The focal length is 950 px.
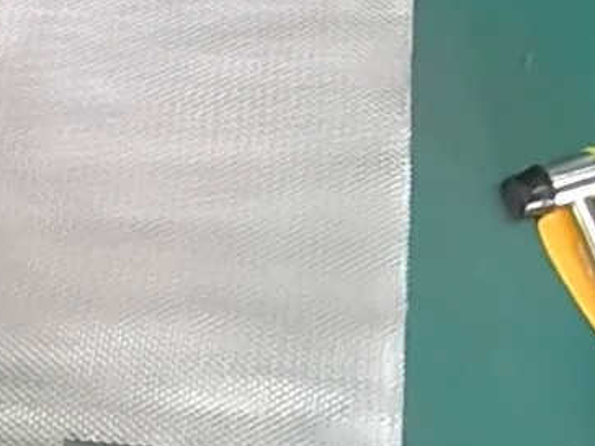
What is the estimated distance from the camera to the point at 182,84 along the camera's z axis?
1.671 feet

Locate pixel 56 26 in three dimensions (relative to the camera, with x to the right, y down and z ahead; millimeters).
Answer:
(-128, -105, 501)

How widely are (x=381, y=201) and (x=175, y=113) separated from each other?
0.385 feet

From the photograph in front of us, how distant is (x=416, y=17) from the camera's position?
0.555 meters

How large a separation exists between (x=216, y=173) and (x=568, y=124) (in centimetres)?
18.6

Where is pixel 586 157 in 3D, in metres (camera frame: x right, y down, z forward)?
(0.145, -0.033, 0.513)

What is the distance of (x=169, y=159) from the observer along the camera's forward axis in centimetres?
50.0

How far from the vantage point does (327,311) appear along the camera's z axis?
48.6 cm

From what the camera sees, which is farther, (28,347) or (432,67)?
(432,67)

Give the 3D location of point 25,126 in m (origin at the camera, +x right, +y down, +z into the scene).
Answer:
(-0.142, -0.051, 0.488)

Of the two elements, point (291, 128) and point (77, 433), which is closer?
point (77, 433)

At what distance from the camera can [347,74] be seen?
0.520 metres

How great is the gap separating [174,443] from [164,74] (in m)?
0.194

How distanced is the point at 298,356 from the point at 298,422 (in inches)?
1.27

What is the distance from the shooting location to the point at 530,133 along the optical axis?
20.76 inches

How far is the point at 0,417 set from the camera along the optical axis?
0.454m

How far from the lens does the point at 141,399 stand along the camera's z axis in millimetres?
466

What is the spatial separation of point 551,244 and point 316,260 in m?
0.121

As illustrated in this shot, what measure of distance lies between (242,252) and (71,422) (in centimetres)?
12.2

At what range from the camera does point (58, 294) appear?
1.559ft
